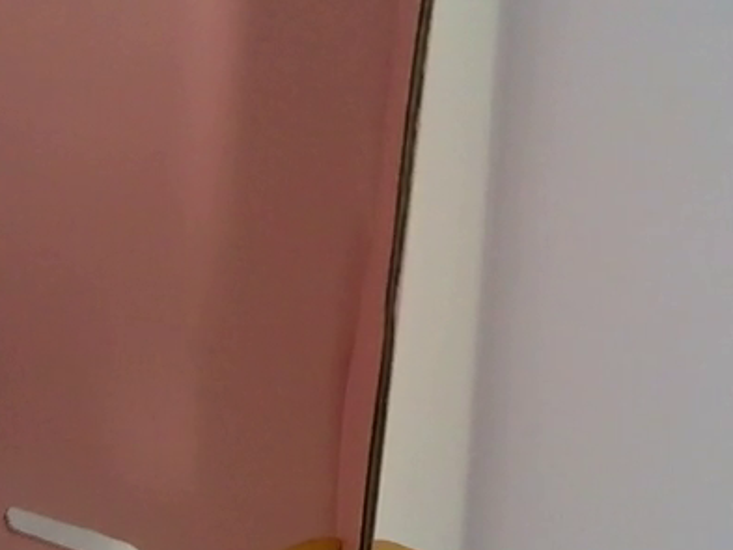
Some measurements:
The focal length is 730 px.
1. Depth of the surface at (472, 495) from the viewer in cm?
About 60.9 cm from the camera.
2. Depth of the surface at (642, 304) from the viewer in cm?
About 51.3 cm from the camera.
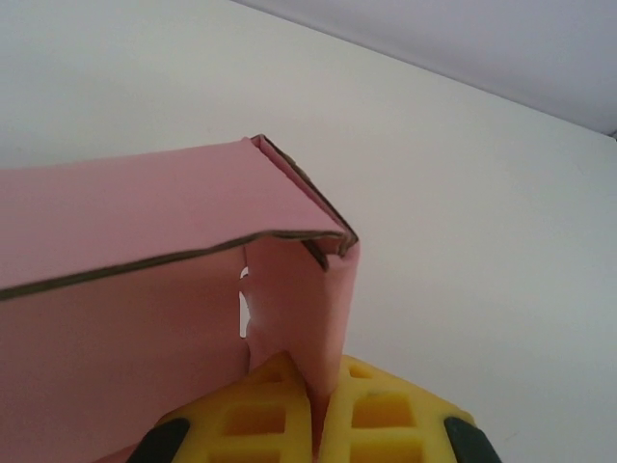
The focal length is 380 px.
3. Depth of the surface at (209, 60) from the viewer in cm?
About 32.7 cm from the camera.
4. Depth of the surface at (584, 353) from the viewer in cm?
About 30.1 cm from the camera.
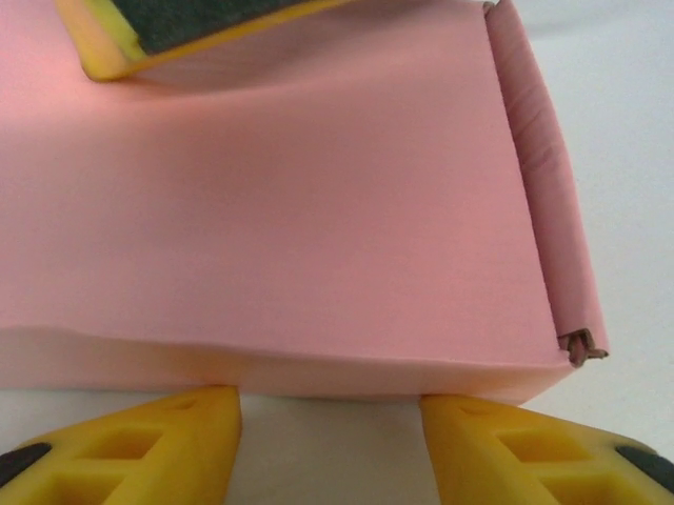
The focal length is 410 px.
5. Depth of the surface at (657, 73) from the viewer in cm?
About 18.4 cm from the camera.
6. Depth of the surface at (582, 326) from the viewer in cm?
About 7.8 cm from the camera.
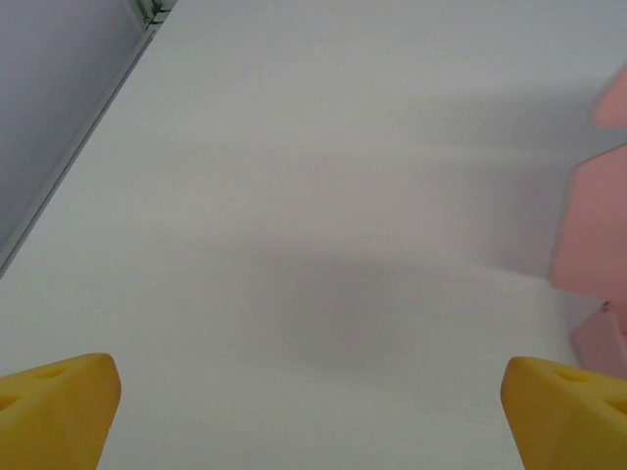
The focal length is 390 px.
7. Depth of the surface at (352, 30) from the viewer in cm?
About 41.8 cm from the camera.
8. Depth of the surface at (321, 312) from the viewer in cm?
About 27.0 cm from the camera.
